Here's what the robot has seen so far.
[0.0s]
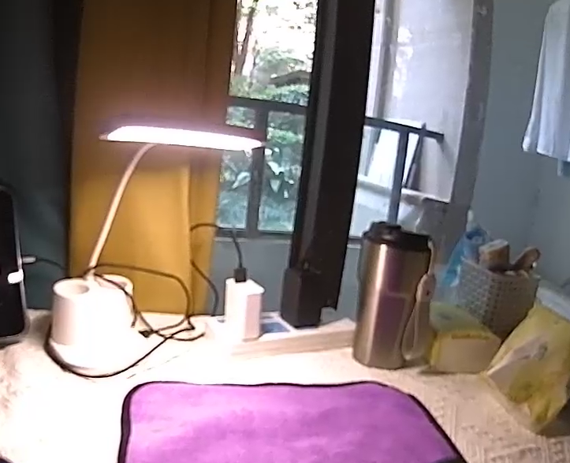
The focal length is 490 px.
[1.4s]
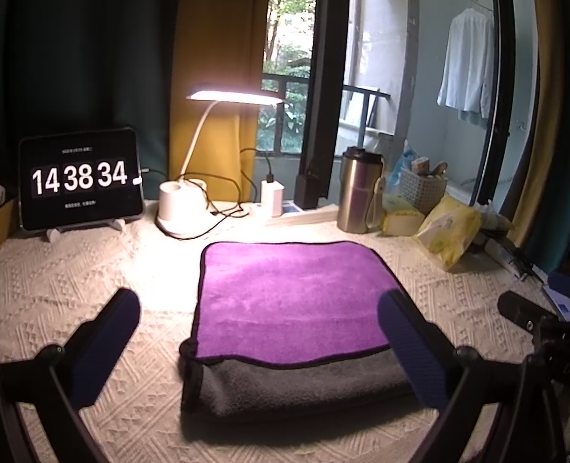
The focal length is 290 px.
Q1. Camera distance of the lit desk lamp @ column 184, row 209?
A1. 48.8 cm

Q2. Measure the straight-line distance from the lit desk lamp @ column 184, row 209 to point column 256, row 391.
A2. 36.3 cm

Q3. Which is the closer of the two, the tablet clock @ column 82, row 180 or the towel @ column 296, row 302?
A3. the towel

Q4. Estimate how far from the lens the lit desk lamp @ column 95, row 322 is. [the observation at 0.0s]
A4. 47.3 cm

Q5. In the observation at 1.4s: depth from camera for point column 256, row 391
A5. 21.1 cm

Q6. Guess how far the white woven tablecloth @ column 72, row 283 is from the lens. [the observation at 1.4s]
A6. 30.1 cm

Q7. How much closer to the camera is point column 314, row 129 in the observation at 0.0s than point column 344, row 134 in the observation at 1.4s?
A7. 177.3 cm

